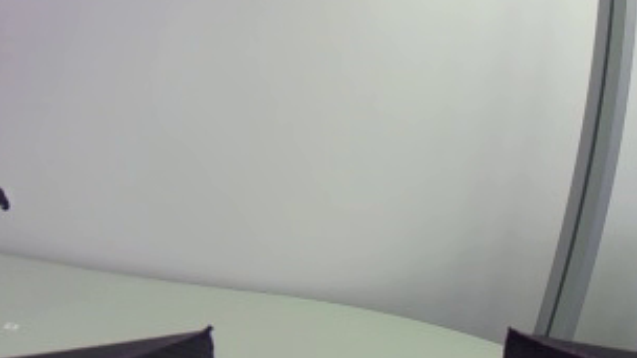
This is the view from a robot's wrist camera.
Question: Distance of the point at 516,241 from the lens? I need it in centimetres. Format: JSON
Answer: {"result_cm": 90.5}

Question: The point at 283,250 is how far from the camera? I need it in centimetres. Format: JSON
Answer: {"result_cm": 81.5}

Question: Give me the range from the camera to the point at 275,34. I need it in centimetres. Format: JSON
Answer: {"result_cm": 77.7}

